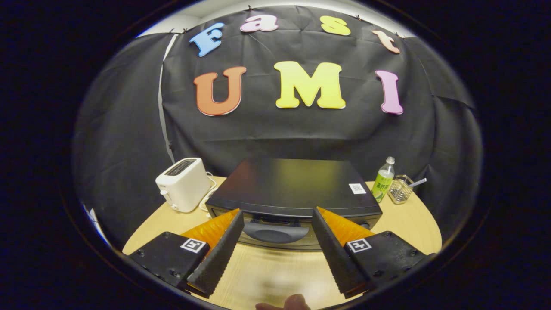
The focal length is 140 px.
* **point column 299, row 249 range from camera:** 26.8 cm.
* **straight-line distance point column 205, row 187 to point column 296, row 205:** 46.1 cm.
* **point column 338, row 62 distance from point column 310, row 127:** 46.6 cm.
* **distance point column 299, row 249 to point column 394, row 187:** 47.4 cm.
